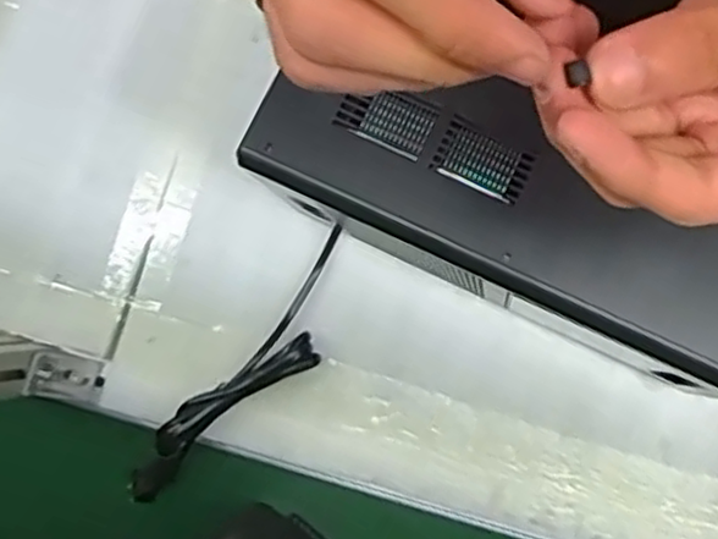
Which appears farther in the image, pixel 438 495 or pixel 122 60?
pixel 122 60

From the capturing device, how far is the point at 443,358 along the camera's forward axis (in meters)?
0.710

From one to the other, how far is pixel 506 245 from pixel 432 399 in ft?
0.750

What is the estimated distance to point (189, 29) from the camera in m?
0.766

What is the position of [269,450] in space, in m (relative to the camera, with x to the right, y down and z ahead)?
(-0.071, 0.148, 0.724)

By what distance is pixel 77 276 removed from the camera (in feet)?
2.488

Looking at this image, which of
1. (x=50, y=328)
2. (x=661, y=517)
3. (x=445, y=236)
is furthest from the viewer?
(x=50, y=328)

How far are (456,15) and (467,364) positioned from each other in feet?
1.825

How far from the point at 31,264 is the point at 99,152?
0.110 m

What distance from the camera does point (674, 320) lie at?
1.583 feet

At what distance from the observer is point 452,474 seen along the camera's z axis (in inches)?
27.37

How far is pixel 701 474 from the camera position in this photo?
2.161 ft

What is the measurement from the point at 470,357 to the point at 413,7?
0.558 meters

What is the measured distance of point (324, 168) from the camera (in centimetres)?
53.5

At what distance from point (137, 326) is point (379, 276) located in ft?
0.677

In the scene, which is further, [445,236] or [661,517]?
[661,517]

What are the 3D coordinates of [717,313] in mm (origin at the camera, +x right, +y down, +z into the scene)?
(213, 27, 481)

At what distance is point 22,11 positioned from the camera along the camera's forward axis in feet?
2.636

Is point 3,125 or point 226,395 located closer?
point 226,395

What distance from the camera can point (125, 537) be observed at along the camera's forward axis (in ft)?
2.632

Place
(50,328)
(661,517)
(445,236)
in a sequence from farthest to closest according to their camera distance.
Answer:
(50,328), (661,517), (445,236)

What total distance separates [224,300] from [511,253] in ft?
1.002

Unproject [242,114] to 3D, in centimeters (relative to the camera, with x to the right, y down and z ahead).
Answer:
(-9.9, -13.5, 75.1)
